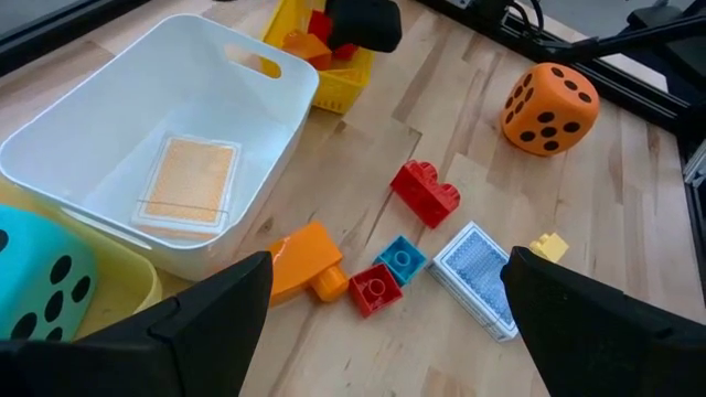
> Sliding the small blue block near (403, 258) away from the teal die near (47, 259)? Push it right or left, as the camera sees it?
Right.
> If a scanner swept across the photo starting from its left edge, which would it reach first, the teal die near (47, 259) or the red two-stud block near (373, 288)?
The teal die.
